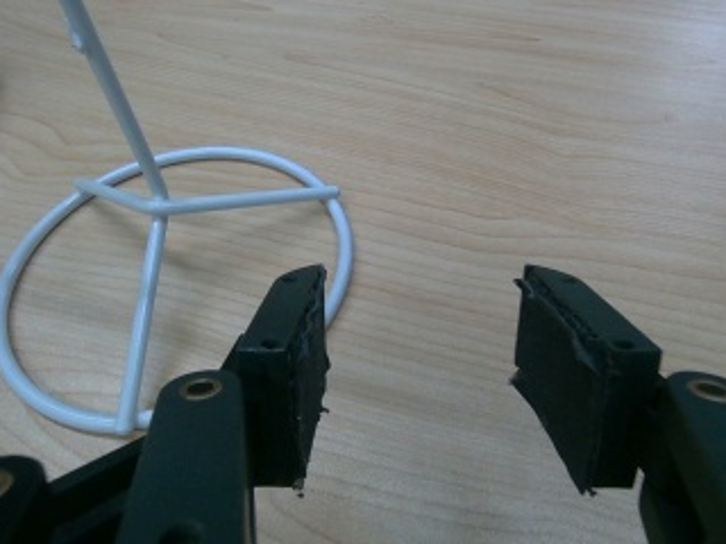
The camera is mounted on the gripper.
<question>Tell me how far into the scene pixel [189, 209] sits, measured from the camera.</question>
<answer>17.8 cm</answer>
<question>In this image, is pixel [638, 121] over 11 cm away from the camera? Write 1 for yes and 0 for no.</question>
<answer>1</answer>
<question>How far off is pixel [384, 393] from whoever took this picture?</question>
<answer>15.7 cm</answer>
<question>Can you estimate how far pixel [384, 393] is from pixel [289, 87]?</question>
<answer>18.4 cm</answer>
